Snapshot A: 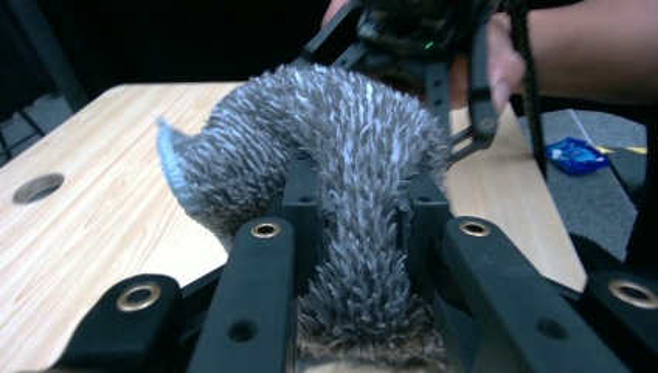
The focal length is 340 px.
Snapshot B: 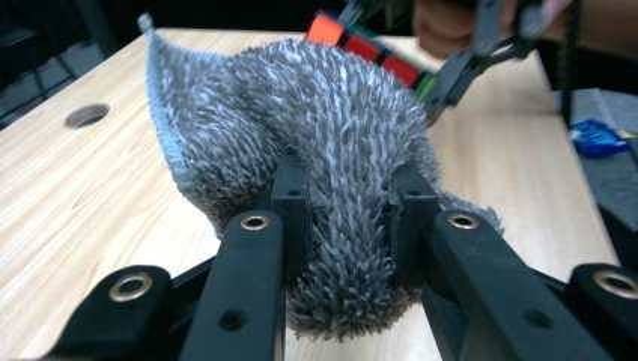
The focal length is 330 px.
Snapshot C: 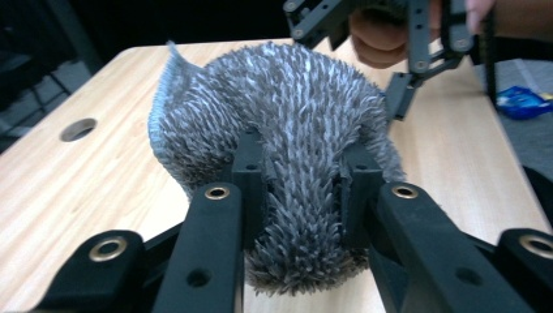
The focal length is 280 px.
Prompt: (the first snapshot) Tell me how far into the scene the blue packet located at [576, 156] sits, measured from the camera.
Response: 124.1 cm.

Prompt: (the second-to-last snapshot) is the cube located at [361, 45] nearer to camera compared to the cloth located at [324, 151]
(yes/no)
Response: No.

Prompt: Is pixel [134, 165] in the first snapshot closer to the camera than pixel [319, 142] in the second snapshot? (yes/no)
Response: No.

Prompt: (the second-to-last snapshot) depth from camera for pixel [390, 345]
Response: 19.1 cm.

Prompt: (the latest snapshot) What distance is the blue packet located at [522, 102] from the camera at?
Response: 116.6 cm.

